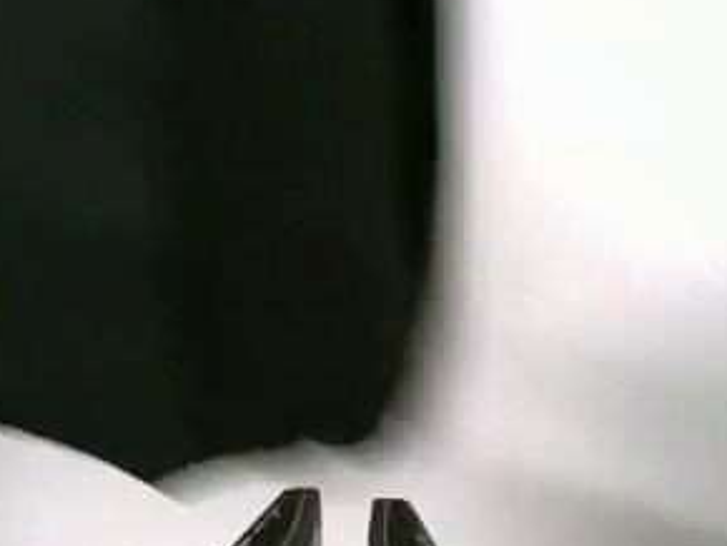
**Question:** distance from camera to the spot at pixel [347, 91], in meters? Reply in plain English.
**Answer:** About 0.251 m from the camera.

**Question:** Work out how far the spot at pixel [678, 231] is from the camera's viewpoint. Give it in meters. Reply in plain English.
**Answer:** About 0.224 m.

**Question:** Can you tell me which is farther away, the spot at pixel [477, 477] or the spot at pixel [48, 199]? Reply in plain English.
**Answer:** The spot at pixel [48, 199] is the more distant one.

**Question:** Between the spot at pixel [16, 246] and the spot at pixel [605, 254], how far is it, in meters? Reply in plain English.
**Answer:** I get 0.187 m.

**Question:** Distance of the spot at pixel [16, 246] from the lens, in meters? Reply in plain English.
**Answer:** Approximately 0.316 m.

